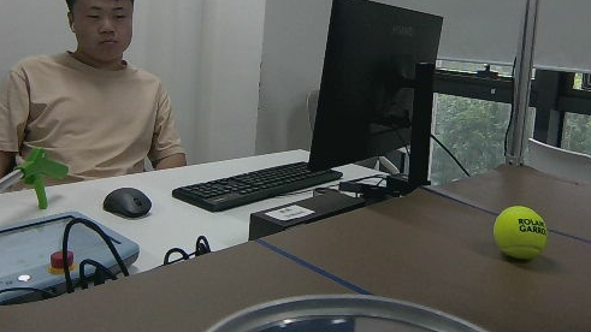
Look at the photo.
[request] For my lab report, what is the width of the ball near (519, 226)? Answer in a sentence.
[reply] From the image, the width of the ball near (519, 226) is estimated at 0.066 m.
[request] Compute the norm of the vector from the beige shirt near (96, 120) to the ball near (519, 226). Answer in a sentence.
[reply] In the real scene, the beige shirt near (96, 120) and the ball near (519, 226) are separated by 1.259 m, point to point.
[request] Report the depth value at the beige shirt near (96, 120). Answer in a sentence.
[reply] Along the camera's viewing axis, the beige shirt near (96, 120) is 1.594 m out.
[request] What's the distance from my viewpoint to the ball near (519, 226)? Answer in a sentence.
[reply] Looking through the camera, the ball near (519, 226) is about 0.718 m away.
